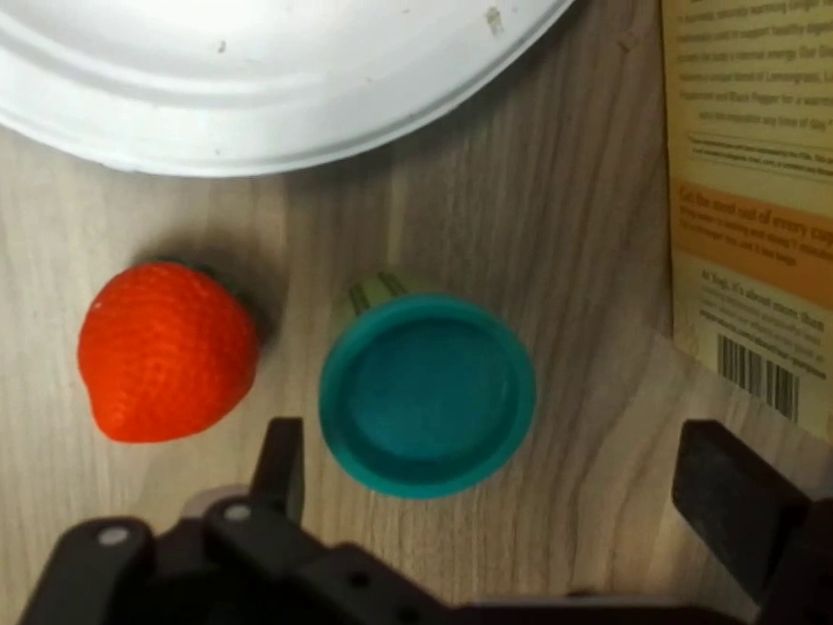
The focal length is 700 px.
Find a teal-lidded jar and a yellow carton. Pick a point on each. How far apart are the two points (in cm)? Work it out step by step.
Teal-lidded jar: pixel (427, 379), depth: about 16.3 cm
Yellow carton: pixel (787, 68), depth: about 14.5 cm
Gap across the image: about 9.8 cm
Depth gap = 16.3 - 14.5 = 1.8 cm
Total distance = sqrt(gap across the image^2 + depth gap^2) = sqrt(9.8^2 + 1.8^2) = 10.0 cm
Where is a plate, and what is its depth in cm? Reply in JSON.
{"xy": [165, 87], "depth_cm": 16.5}
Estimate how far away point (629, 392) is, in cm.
22.9
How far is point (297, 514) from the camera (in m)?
0.138
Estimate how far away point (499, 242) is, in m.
0.205
